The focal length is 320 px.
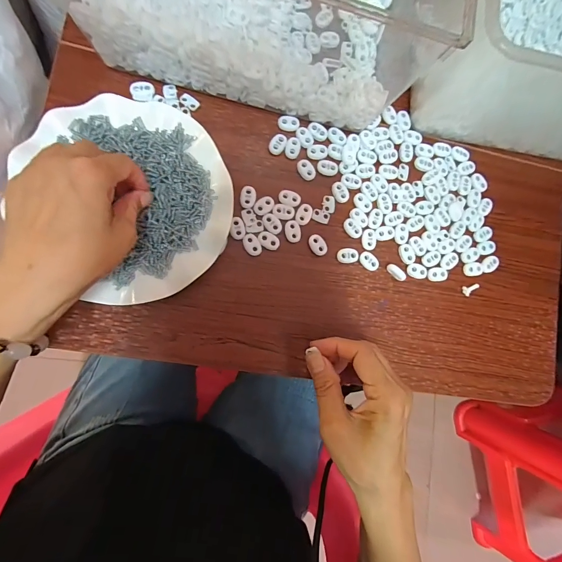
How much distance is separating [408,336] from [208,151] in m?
0.282

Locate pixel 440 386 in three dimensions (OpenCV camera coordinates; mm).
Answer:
(173, 115, 345)

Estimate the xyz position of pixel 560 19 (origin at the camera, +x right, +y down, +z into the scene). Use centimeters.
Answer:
(33.1, -31.0, 37.7)

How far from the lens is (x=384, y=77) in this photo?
0.347 m

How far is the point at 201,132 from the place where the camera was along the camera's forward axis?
11.90 inches

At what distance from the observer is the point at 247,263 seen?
31.7cm

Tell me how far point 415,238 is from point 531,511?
1.107 m

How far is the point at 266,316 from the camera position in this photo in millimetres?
322

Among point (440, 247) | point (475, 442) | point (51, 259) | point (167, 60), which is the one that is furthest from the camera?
point (475, 442)

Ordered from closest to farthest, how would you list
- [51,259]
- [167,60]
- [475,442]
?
1. [51,259]
2. [167,60]
3. [475,442]

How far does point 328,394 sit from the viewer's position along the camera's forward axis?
0.830ft

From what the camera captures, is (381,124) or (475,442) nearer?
(381,124)

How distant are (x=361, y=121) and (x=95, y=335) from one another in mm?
344

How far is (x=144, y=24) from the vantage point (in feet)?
0.882

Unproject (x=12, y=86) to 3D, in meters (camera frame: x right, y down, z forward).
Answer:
(-0.446, -0.323, 0.529)

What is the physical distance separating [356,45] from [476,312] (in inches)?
12.86

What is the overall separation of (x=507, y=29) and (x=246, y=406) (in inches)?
22.29

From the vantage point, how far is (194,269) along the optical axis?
0.964ft

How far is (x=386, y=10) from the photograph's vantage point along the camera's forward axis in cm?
34.5

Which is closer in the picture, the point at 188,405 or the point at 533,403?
the point at 533,403

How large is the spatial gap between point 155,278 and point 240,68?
20.4cm

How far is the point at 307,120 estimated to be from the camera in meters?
0.342

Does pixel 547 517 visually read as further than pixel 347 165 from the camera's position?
Yes
